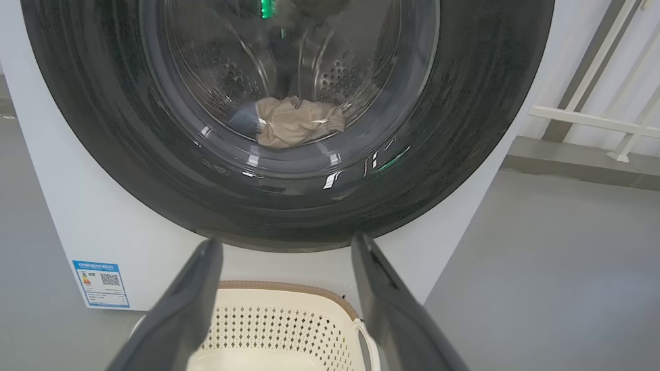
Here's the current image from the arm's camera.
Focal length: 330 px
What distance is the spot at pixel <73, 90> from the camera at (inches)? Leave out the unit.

11.7

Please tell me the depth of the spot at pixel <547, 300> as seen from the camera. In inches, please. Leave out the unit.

31.1

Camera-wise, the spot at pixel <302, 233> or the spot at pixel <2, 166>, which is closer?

spot at pixel <302, 233>

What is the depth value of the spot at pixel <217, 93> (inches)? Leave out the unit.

16.4

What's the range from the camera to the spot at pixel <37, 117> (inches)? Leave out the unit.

13.0

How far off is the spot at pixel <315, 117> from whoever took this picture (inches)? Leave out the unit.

18.4

